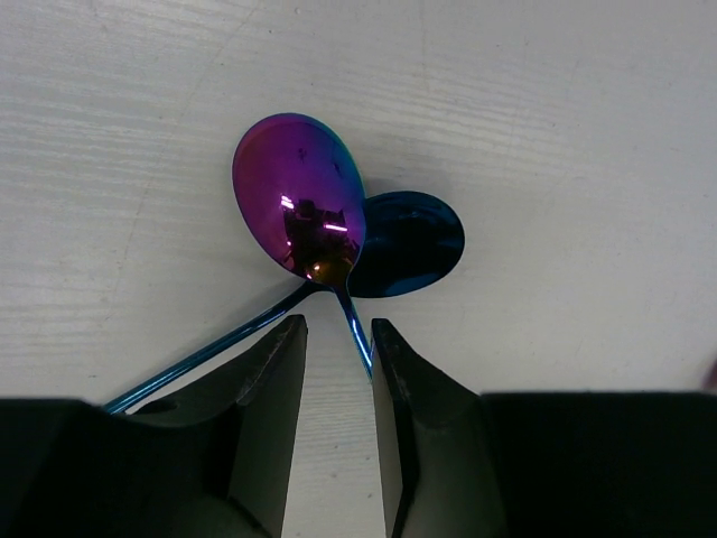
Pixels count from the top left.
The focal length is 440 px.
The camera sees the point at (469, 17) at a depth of 5.5 inches.
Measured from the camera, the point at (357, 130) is 5.7 inches away.
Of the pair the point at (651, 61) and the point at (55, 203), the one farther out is the point at (651, 61).
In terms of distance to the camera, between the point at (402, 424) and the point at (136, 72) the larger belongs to the point at (136, 72).
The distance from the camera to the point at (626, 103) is 6.4 inches.
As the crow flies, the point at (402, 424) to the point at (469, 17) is 5.1 inches.
